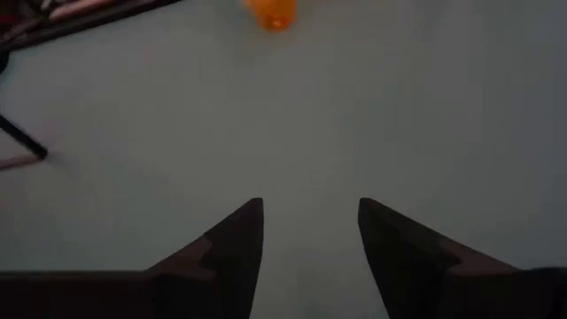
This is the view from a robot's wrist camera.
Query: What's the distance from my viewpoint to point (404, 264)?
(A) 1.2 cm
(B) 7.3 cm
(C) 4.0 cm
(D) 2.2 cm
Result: B
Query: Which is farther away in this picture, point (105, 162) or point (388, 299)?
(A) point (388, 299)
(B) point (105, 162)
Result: B
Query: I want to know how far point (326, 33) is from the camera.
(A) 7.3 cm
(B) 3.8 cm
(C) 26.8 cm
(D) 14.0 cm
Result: C
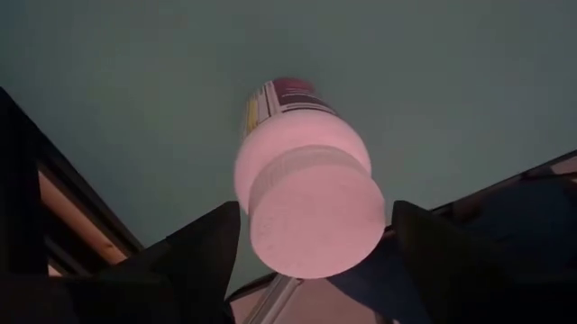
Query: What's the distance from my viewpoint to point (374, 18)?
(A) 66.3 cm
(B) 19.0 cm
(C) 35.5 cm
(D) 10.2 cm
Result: B
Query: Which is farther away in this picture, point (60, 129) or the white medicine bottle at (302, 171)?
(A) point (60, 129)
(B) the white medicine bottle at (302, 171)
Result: A
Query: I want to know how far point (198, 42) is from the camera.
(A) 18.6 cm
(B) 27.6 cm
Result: A
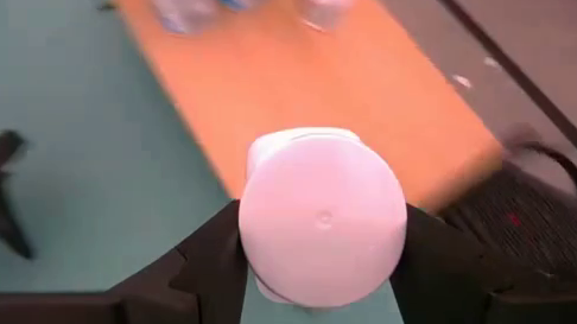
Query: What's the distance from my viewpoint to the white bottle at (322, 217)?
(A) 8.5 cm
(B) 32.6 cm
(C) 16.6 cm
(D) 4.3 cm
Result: A
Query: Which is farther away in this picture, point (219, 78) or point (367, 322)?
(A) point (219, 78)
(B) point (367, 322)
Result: B
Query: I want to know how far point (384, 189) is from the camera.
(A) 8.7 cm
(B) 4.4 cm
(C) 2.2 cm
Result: A
